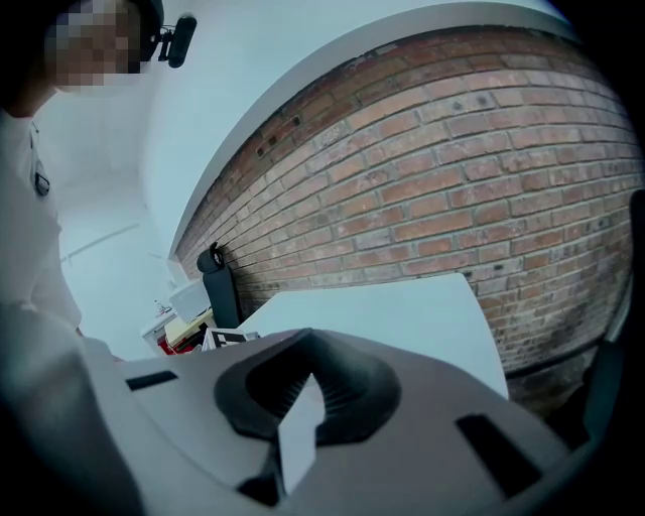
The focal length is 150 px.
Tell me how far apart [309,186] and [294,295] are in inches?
18.18

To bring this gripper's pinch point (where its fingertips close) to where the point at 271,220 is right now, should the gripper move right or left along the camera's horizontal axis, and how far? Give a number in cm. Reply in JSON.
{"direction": "left", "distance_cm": 19.4}

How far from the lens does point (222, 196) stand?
0.705m

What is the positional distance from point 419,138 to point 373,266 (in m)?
0.396

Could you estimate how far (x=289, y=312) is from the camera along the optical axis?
1.830 ft

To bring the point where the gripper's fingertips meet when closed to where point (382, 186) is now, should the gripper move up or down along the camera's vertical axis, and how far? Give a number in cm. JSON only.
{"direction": "up", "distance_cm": 24.8}

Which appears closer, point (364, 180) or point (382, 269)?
point (364, 180)

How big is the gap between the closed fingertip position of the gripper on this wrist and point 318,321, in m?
0.375

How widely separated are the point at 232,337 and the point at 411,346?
32.1 centimetres

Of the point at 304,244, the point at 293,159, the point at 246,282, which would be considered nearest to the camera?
the point at 293,159

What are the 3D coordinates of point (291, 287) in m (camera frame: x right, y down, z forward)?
(-0.136, 0.148, 0.721)

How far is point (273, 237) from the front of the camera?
0.645 m

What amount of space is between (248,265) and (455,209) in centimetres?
93.2

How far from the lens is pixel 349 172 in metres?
0.408

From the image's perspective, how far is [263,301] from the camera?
0.900 m

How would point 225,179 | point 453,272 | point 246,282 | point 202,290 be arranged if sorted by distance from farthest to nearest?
point 202,290 > point 246,282 > point 225,179 > point 453,272

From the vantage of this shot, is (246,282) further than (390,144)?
Yes

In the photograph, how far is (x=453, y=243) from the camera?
34.8 cm

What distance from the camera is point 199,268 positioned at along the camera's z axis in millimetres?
907

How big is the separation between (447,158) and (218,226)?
1.098 m

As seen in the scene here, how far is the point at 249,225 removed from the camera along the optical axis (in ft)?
2.257

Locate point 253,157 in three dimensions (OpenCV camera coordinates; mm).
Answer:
(-268, -401, 525)

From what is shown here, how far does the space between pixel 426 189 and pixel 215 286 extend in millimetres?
1151

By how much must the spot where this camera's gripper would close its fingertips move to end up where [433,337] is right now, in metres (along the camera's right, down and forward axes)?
(0.234, 0.107, 0.135)

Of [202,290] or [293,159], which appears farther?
[202,290]

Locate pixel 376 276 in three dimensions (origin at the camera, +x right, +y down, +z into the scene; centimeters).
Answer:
(19.2, 6.7, 50.0)

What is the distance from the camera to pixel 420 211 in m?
0.361
